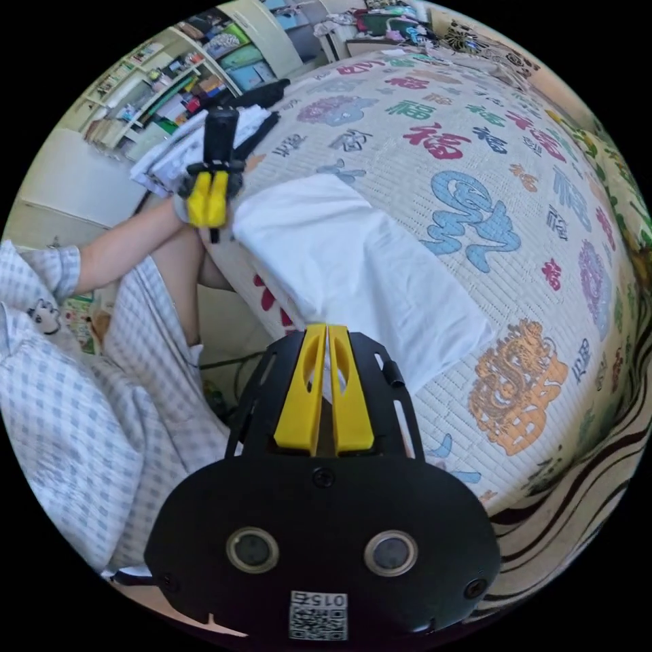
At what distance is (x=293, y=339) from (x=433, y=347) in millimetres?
119

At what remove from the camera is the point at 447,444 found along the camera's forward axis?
169 mm

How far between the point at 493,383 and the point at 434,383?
77mm

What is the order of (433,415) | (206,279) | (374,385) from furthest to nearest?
(206,279)
(433,415)
(374,385)

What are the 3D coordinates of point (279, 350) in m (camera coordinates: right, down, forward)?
(-0.024, 0.010, 0.095)

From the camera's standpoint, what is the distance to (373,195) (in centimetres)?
20.5

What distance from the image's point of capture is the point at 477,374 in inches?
6.58

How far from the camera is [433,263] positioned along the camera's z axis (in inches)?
6.00

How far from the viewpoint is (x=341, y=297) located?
174mm

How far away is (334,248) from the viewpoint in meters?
0.17

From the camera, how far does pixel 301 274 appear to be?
0.566 ft

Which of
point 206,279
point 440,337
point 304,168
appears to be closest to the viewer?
point 440,337

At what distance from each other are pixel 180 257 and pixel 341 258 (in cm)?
30.2

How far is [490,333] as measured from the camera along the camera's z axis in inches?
5.35

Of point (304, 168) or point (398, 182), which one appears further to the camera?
point (304, 168)

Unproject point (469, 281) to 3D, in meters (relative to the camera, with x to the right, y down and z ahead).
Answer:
(0.158, -0.054, 0.173)

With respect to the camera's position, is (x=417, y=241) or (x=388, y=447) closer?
(x=388, y=447)

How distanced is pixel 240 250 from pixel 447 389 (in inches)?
12.80

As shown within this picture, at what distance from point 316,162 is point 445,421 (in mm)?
392

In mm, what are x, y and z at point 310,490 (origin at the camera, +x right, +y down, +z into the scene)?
(-5, 44, 41)

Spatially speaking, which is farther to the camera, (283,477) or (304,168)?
(304,168)

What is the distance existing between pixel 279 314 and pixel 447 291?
0.632 feet

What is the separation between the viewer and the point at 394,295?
160 mm
